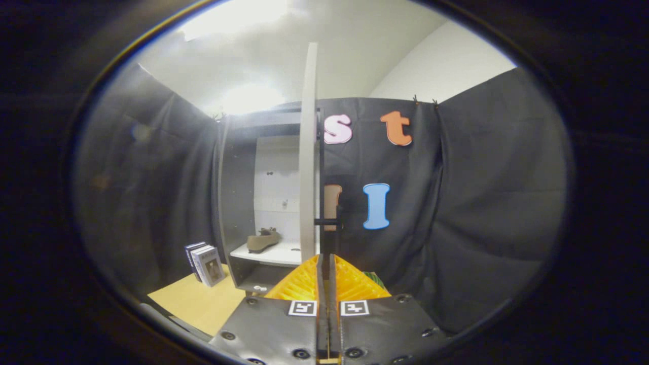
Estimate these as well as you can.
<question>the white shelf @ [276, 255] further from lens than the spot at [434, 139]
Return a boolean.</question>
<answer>False</answer>
